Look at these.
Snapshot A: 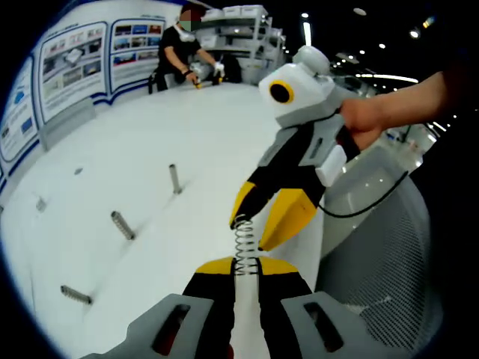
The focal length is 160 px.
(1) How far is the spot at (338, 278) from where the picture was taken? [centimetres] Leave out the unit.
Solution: 17.7
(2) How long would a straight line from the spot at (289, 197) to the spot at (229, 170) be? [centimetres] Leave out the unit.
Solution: 23.7
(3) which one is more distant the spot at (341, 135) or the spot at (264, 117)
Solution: spot at (264, 117)
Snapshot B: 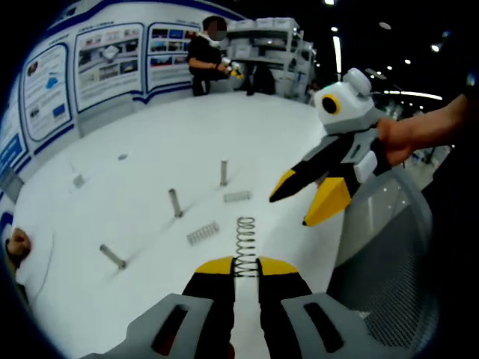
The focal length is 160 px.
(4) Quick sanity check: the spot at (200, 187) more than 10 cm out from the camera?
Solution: Yes.
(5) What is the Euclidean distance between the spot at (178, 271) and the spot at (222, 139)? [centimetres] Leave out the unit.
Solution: 42.4
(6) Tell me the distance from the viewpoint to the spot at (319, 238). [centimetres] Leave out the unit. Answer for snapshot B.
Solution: 24.7
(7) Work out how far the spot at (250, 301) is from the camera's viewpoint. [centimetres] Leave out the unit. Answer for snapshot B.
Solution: 16.5
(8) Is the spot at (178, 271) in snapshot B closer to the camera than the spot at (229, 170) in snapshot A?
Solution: Yes.
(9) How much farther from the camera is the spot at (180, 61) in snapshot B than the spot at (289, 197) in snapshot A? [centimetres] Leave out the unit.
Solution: 166.4
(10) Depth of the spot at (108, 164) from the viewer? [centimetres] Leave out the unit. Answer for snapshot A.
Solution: 30.1
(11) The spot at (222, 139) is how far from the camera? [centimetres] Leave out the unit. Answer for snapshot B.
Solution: 51.1
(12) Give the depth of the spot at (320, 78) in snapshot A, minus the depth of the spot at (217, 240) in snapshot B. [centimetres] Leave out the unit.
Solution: -11.6
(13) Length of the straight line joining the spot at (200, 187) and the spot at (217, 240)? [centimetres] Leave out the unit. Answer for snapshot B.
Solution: 13.0
